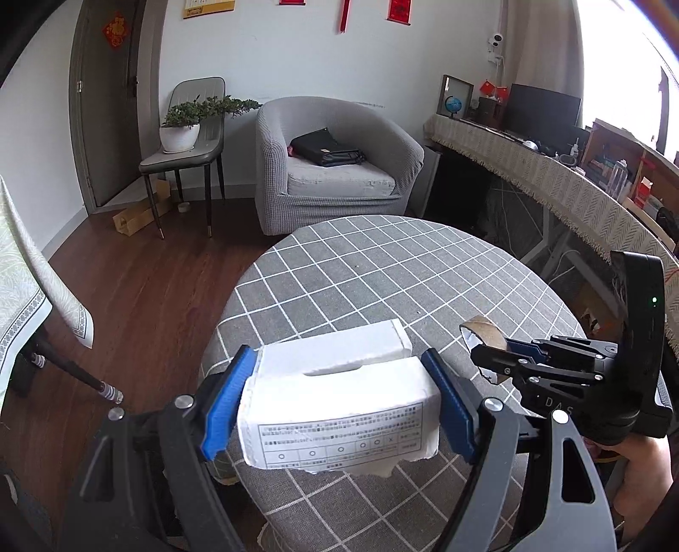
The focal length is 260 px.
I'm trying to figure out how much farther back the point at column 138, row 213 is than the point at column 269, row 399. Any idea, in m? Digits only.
1.16
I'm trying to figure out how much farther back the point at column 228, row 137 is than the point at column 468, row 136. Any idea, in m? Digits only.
0.19
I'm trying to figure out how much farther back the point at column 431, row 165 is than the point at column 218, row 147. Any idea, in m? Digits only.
0.31
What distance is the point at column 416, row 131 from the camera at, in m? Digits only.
1.45
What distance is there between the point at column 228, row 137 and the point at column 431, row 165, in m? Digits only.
1.22
